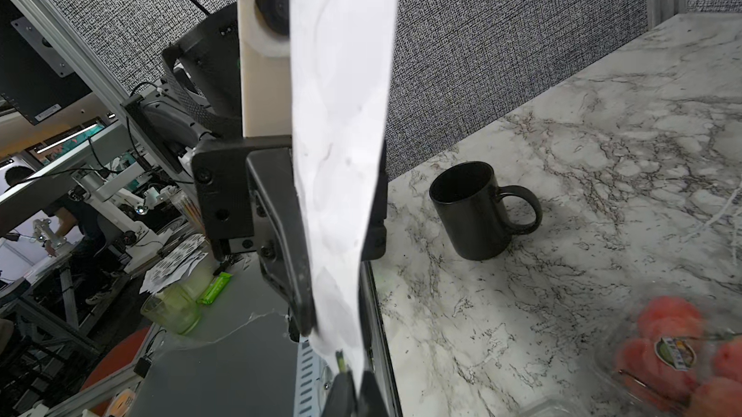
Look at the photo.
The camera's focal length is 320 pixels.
Q: How far and in which direction is the black mug from the gripper's fingertips? Give it as x, y, z in m using camera axes x right, y down, z forward.
A: [0.177, -0.025, 0.319]
